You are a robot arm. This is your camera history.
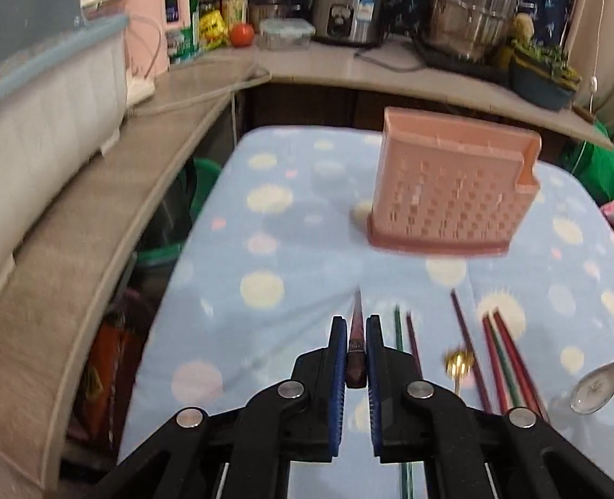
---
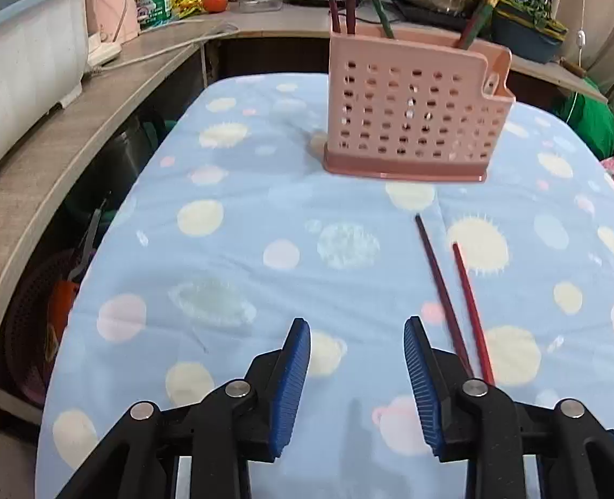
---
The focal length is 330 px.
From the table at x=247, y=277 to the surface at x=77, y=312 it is 16.0cm.
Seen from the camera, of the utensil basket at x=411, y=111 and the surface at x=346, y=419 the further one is the utensil basket at x=411, y=111.
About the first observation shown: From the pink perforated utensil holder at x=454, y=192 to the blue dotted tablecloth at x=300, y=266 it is 17.9cm.
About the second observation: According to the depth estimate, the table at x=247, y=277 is 25.5cm from the camera.
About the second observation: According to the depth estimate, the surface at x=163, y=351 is 21.5cm from the camera.
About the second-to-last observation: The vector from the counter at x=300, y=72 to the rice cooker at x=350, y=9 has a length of 31.7cm.
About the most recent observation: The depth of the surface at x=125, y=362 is 20.8cm.
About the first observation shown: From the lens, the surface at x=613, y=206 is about 77.7cm away.
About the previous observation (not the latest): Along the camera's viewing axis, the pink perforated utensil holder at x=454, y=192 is 30.7cm out.
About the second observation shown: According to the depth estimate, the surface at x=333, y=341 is 22.2cm from the camera.
